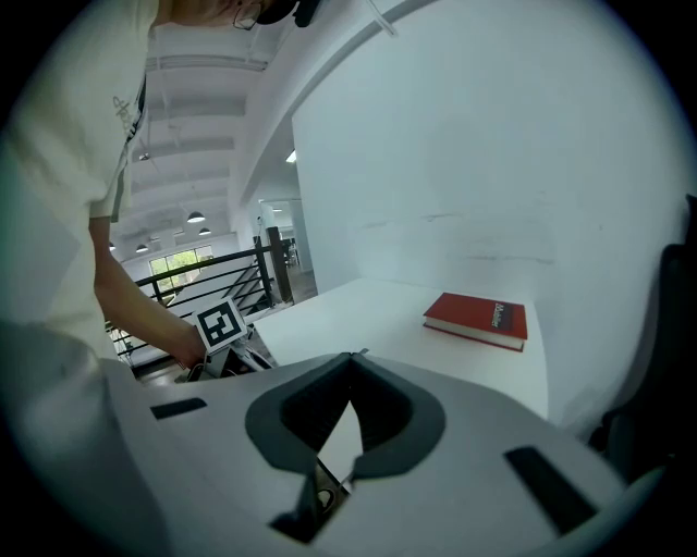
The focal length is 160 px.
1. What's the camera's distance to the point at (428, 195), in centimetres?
Roughly 54.2 cm.
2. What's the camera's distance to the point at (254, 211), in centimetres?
Roughly 403.8 cm.
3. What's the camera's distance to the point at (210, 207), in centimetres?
Roughly 426.3 cm.
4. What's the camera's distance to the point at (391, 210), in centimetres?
Roughly 67.7 cm.
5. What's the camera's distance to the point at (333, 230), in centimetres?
Roughly 101.3 cm.
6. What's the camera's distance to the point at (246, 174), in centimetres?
Roughly 218.4 cm.
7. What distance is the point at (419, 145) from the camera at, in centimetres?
49.4 cm, roughly.
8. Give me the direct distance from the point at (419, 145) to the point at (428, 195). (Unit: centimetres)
Looks like 19.9 cm.
